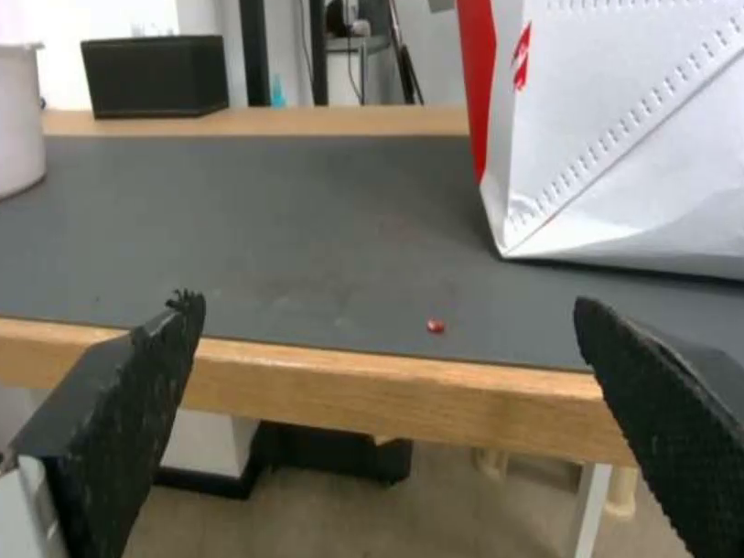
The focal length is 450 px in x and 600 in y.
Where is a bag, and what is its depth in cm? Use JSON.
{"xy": [630, 101], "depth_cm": 22.0}
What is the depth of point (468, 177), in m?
0.408
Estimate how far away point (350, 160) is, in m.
0.471
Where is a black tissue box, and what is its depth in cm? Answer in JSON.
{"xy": [160, 76], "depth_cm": 73.8}
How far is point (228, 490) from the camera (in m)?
1.173
